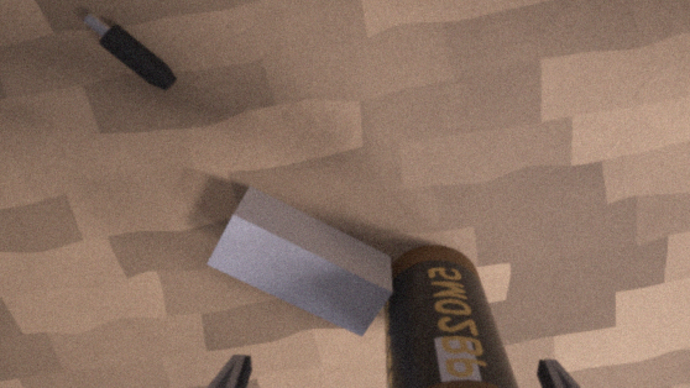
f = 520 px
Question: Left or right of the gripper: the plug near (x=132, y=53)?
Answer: left

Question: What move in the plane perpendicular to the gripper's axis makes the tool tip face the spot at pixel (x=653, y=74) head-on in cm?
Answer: right 12.0 centimetres; up 5.9 centimetres

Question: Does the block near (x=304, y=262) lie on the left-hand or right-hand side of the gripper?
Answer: left

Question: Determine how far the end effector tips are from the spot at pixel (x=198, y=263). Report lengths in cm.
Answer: roughly 15.5 centimetres

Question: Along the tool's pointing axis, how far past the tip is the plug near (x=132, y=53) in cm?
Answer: roughly 10.5 centimetres

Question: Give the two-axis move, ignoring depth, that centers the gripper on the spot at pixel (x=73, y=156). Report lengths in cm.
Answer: left 15.0 centimetres; up 2.1 centimetres

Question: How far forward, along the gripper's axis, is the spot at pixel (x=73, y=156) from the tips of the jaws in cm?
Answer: roughly 11.5 centimetres

